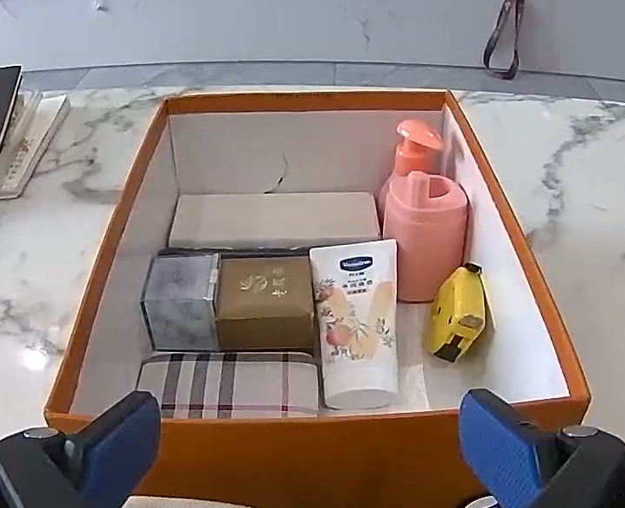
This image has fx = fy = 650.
Operator: Need depth of the spot at [362, 422] from the camera.
Robot: 22.6 cm
Operator: At what distance from the camera does the spot at [516, 260] appear?
Robot: 31.2 cm
Operator: depth of the spot at [183, 123]
Robot: 46.3 cm
Operator: So how far away from us is the spot at [129, 232] in this picture?
Robot: 35.7 cm
